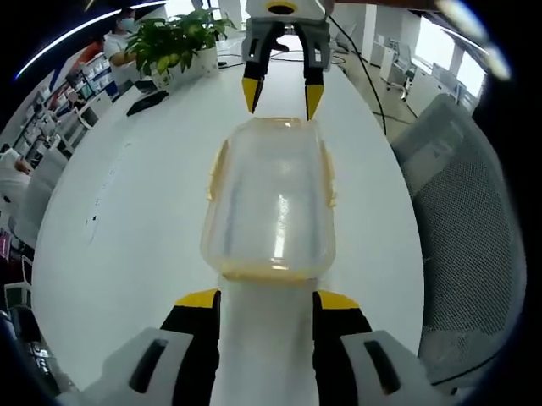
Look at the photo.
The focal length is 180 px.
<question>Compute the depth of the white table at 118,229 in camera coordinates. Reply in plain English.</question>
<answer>The estimated depth of the white table at 118,229 from the camera is 23 cm.</answer>
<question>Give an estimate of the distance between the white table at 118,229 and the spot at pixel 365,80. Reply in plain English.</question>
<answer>The 3D distance between the white table at 118,229 and the spot at pixel 365,80 comes to 367 cm.</answer>
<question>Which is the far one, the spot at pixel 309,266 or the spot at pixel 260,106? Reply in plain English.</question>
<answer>Checking the spot at pixel 309,266 against the spot at pixel 260,106, the farther from the camera turns out to be the spot at pixel 260,106.</answer>
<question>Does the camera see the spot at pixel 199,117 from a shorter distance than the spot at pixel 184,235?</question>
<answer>No.</answer>
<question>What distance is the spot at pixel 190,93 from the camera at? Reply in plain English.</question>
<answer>The distance between the camera and the spot at pixel 190,93 comes out to 42 cm.</answer>
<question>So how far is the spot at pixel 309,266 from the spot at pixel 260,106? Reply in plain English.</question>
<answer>The spot at pixel 309,266 and the spot at pixel 260,106 are 33 cm apart.</answer>
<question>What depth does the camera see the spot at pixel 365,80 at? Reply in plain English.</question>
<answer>The spot at pixel 365,80 is at a depth of 222 cm.</answer>
